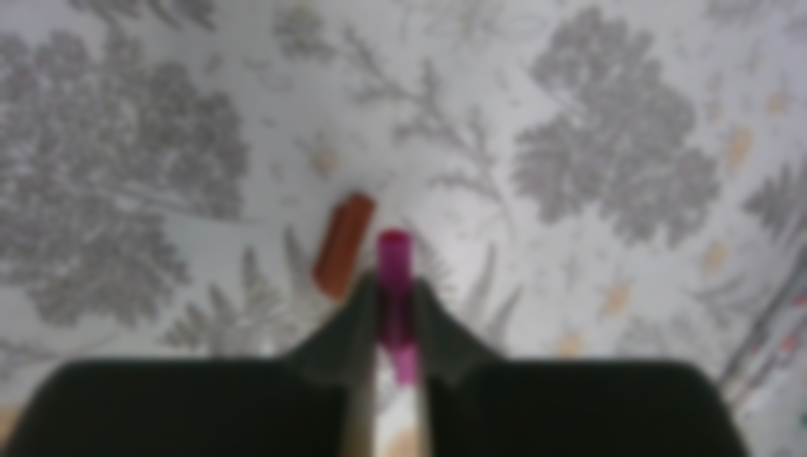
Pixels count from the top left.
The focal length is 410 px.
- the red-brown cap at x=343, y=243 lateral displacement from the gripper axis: 22 millimetres to the left.
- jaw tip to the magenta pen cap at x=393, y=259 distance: 28 millimetres.
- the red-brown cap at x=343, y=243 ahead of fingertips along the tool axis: 17 millimetres.
